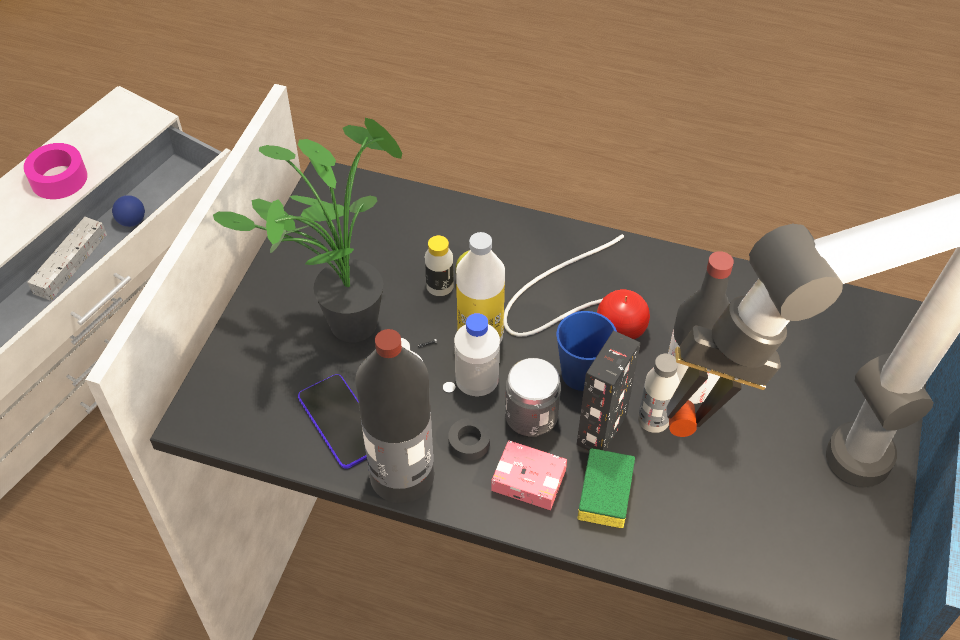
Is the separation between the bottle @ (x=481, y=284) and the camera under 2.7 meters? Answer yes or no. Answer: Yes.
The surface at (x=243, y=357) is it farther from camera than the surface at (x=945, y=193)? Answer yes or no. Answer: No.
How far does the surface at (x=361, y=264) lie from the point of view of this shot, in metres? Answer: Maybe 1.68 meters.
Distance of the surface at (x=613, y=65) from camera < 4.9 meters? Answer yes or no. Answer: Yes.
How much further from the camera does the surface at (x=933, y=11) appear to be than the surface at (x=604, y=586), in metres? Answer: The surface at (x=933, y=11) is farther by 1.17 meters.
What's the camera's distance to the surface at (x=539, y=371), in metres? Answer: Roughly 1.56 meters.
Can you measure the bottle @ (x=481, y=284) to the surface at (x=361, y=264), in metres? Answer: Around 0.21 meters.
